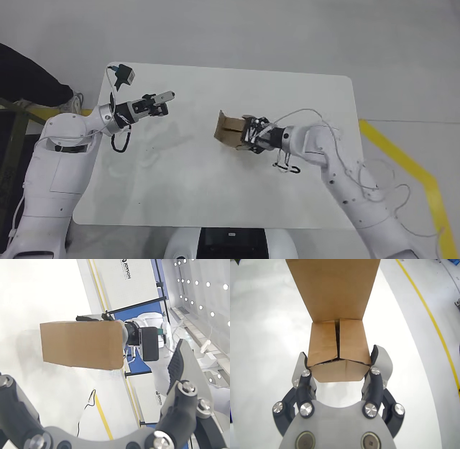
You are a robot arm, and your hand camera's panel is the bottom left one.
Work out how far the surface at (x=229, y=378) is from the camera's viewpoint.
That's 5.924 meters.
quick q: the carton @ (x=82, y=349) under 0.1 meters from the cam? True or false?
false
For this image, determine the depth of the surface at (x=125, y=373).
Roughly 3.678 meters.
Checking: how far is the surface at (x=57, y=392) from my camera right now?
Its depth is about 0.442 meters.
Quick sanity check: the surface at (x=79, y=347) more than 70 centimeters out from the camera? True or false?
false
